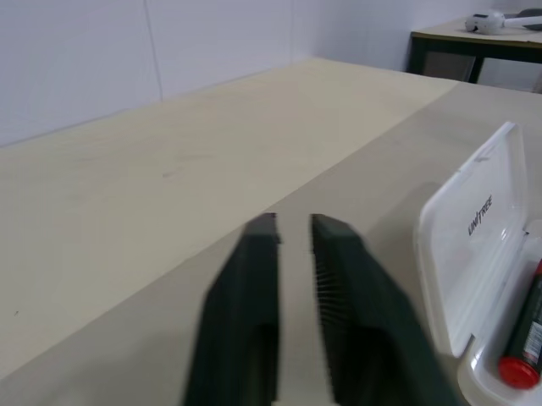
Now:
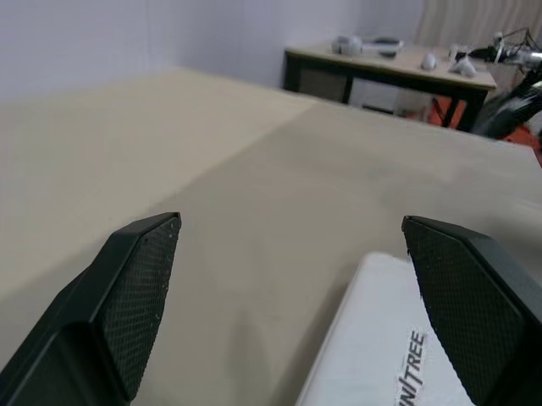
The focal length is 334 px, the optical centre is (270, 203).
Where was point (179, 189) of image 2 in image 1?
[345, 160]
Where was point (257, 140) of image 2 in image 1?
[404, 120]
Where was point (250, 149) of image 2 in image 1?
[399, 128]
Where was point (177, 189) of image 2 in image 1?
[344, 159]
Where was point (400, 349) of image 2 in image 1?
out of view
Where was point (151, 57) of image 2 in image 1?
[291, 50]
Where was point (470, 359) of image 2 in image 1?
on the gripper
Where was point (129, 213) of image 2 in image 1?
[311, 176]
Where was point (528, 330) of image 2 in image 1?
on the gripper
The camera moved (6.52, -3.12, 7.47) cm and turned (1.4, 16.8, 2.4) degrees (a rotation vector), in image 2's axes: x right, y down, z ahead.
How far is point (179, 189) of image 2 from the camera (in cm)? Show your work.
In image 1: (345, 160)
Lens distortion: small
Without the rotation = (345, 160) rotated by (-1.4, -16.8, -2.4) degrees = (244, 168)
Disparity in x = 244 − 179 = 65 px
Pixels from centre = 244 − 270 = -26 px
Depth = (focal length × move right − pixels from centre × move ahead) / disparity = (334 × 6.52 − (-26) × 7.47) / 65 = (2177.68 − (-194.22)) / 65 = 2371.9 / 65 = 36.5 cm
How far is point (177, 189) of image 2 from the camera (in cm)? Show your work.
In image 1: (344, 159)
Lens distortion: small
Without the rotation = (344, 159) rotated by (-1.4, -16.8, -2.4) degrees = (243, 167)
Disparity in x = 243 − 177 = 66 px
Pixels from centre = 243 − 270 = -27 px
Depth = (focal length × move right − pixels from centre × move ahead) / disparity = (334 × 6.52 − (-27) × 7.47) / 66 = (2177.68 − (-201.69)) / 66 = 2379.37 / 66 = 36.1 cm
